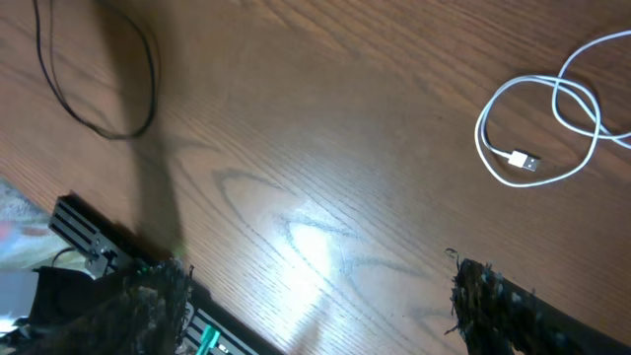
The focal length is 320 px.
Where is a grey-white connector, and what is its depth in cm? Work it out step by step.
Pixel: (523, 161)
Edges: (511, 156), (538, 165)
Apparent size = √((538 − 511)² + (165 − 156)²) = 28 px
True size ≈ 2.7 cm
Distance from the camera = focal length × true size / apparent size = 320 × 2.7 / 28 = 30.9 cm
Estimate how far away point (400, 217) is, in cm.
36.9
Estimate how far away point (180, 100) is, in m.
0.449
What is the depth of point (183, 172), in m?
0.457
